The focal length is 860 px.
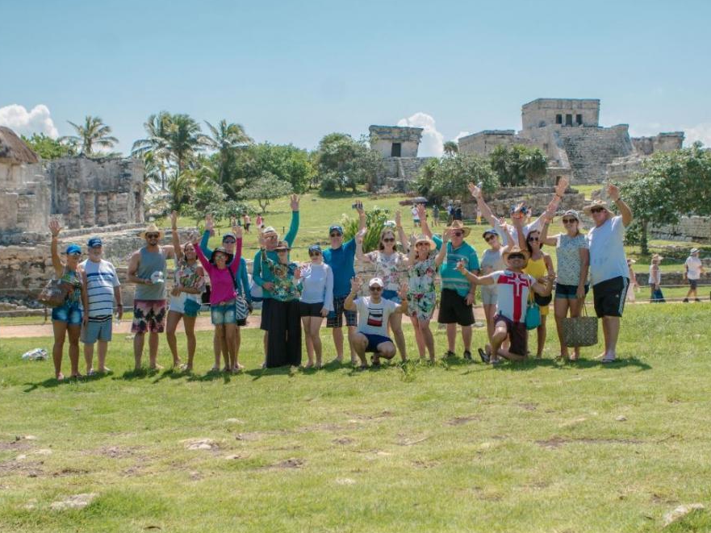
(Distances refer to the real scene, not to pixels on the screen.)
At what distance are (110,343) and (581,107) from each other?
215 ft

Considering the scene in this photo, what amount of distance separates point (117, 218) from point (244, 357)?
27.3 m

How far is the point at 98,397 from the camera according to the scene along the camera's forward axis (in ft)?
28.1

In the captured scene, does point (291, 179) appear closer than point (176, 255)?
No

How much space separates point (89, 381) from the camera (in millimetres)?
9577

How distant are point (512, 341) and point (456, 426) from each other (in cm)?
308

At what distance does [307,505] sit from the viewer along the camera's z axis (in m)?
4.73

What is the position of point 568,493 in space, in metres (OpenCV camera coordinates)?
(1.16, 1.24, 4.68)

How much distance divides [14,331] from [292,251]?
1226 centimetres

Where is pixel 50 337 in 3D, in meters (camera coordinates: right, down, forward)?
(-4.87, 1.13, 13.77)

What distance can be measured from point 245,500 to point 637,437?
8.68ft

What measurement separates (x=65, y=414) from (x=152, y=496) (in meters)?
3.21

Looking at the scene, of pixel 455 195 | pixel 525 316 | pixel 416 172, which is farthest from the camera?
pixel 416 172

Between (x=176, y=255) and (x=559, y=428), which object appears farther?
(x=176, y=255)

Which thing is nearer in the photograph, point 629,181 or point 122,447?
point 122,447

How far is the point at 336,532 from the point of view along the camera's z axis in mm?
4323

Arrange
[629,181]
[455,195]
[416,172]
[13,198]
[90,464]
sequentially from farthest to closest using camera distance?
[416,172], [455,195], [629,181], [13,198], [90,464]

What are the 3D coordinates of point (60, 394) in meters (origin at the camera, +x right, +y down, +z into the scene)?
(-3.02, 1.32, 8.84)

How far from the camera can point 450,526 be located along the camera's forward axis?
430cm

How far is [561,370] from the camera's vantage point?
851 centimetres

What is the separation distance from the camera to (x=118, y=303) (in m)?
11.1

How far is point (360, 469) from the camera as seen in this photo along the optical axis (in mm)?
5431

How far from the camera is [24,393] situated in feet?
29.8
